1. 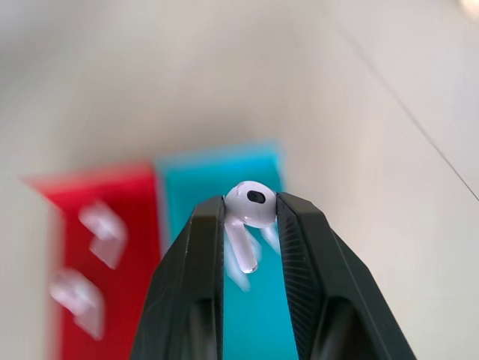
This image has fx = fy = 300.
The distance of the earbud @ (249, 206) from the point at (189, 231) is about 3.0cm.
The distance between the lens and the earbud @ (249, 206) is 9.6cm.
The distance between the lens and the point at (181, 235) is 7.1cm.
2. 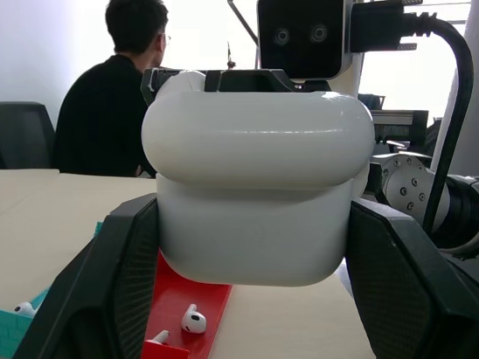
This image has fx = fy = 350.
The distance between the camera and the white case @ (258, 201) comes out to 8.3cm.
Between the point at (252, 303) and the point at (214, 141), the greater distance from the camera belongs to the point at (252, 303).
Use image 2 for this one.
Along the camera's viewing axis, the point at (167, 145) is 7.7cm out.
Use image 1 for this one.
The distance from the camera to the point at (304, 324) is 6.7cm.
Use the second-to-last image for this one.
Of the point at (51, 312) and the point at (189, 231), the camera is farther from the point at (51, 312).
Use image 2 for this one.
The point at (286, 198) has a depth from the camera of 8.3cm.
